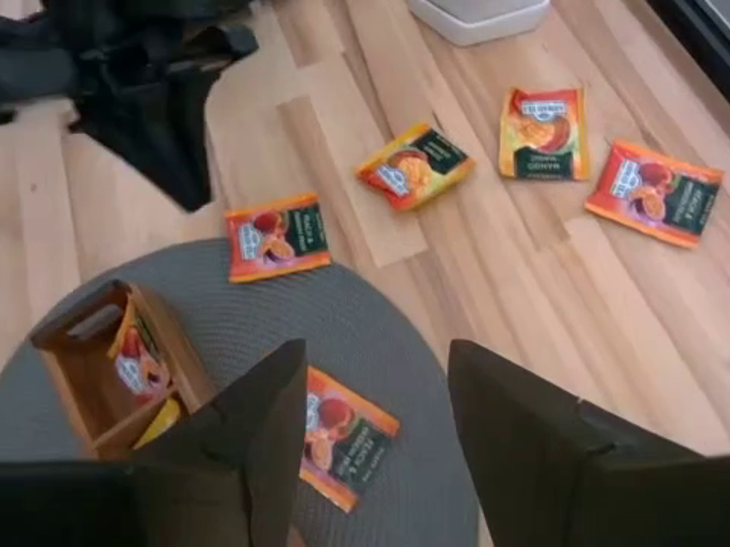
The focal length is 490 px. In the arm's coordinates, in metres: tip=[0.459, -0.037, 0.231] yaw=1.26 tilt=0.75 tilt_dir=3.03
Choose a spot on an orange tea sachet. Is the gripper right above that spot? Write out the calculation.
Orange tea sachet: at (656, 192)
Where the gripper would land: (415, 433)
Error right in the picture ~ 0.180 m
Error up in the picture ~ 0.163 m
Picture right, in the arm's axes = (cos(yaw), sin(yaw)) = (cos(1.26), sin(1.26)) = (0.306, 0.952)
Picture up, in the arm's axes = (-sin(yaw), cos(yaw)) = (-0.952, 0.306)
Move = error right * picture right + error up * picture up = 0.180 * (0.306, 0.952) + 0.163 * (-0.952, 0.306) = (-0.100, 0.221) m
Target = tip + move = (0.459, -0.037) + (-0.100, 0.221) = (0.359, 0.184) m
Distance to move = sqrt((-0.100)**2 + 0.221**2) = 0.243 m
Lined up (within 0.02 m)? 0.243 >= 0.02, so no
